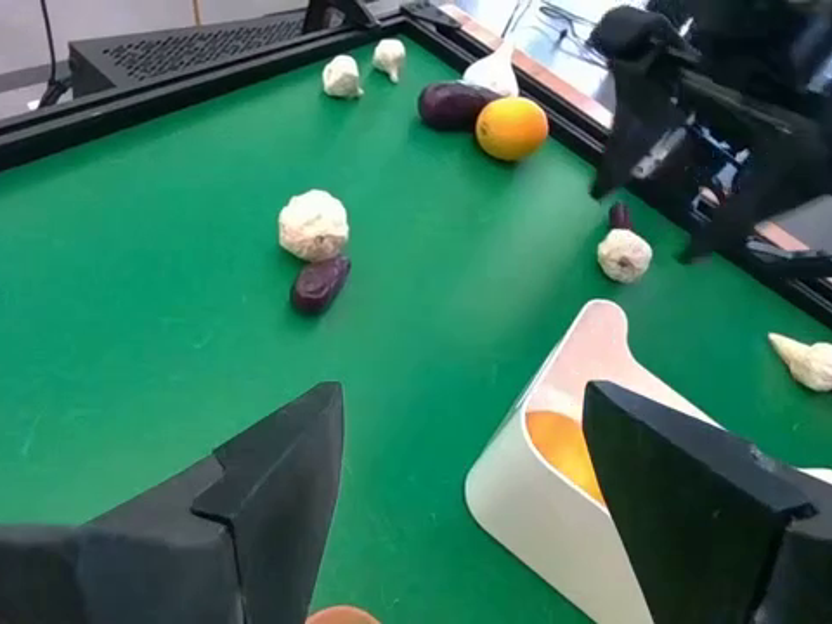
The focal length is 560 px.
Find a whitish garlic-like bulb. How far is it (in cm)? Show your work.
Position in the image: (624, 253)
Opposite edges: (605, 240), (643, 272)
Apparent span = √((643 − 605)² + (272 − 240)²) = 50 px
Real span ≈ 4.3 cm
Distance from the camera = focal length × real span ÷ apparent span = 560 × 4.3 ÷ 50 = 48.2 cm
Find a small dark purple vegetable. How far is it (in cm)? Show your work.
Position in the image: (321, 279)
Opposite edges: (301, 270), (337, 294)
Apparent span = √((337 − 301)² + (294 − 270)²) = 43 px
Real span ≈ 2.7 cm
Distance from the camera = focal length × real span ÷ apparent span = 560 × 2.7 ÷ 43 = 35.2 cm
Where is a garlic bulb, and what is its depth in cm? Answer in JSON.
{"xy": [817, 363], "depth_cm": 49.3}
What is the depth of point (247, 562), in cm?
6.1
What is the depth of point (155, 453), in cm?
26.5
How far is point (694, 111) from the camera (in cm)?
32.7
